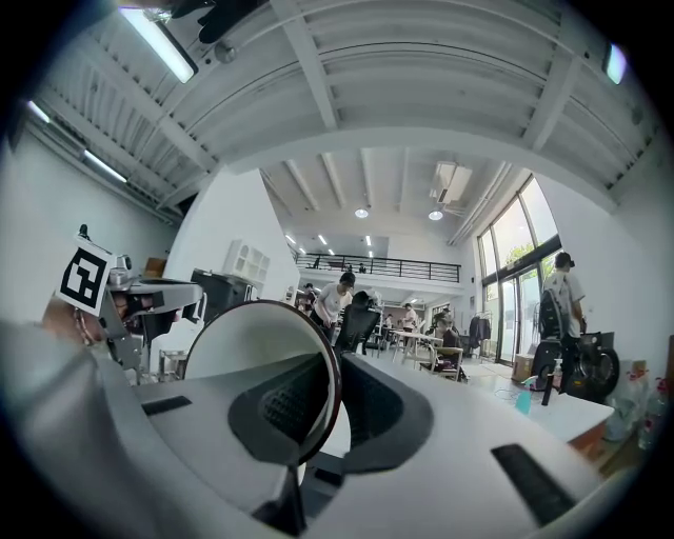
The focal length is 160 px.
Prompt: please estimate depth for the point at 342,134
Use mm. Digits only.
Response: 1144

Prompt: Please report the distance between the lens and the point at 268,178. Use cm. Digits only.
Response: 557.4

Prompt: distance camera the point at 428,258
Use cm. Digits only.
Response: 627.6

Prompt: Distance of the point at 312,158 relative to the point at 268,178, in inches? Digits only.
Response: 78.8

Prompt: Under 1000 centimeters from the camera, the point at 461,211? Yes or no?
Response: yes

